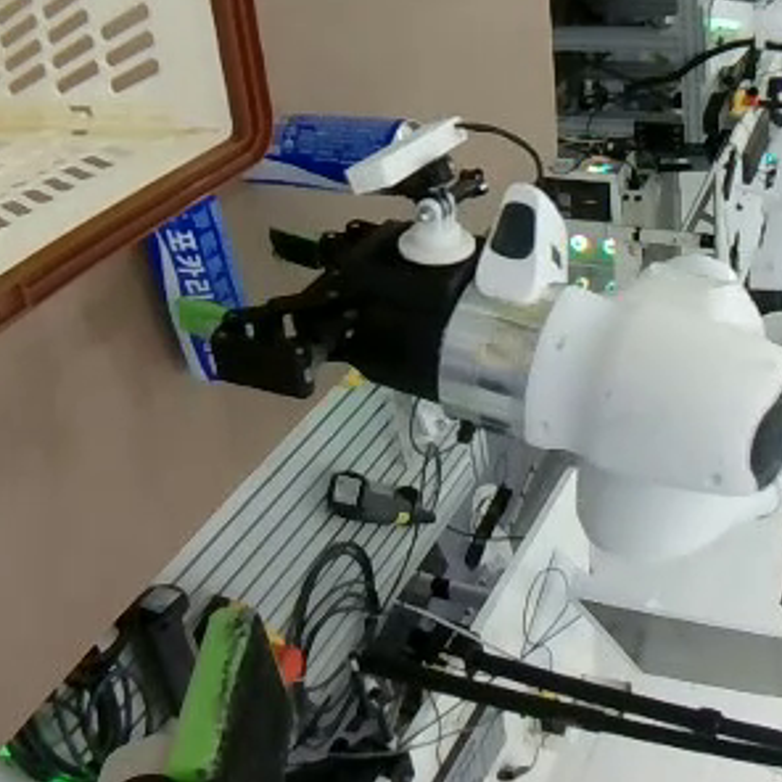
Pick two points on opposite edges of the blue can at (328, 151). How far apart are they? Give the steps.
Physical span ≈ 4.9 cm
Endpoints: (326, 189), (330, 118)
Apparent span = √((330 - 326)² + (189 - 118)²) = 71 px
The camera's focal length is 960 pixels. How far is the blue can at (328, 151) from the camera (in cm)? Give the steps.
Distance = focal length × physical span / apparent span = 960 × 4.9 / 71 = 66.3 cm
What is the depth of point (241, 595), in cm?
97.1
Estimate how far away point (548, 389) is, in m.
0.48
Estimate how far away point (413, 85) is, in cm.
86.8
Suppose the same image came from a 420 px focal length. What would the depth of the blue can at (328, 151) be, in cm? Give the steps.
Distance = focal length × physical span / apparent span = 420 × 4.9 / 71 = 29.0 cm
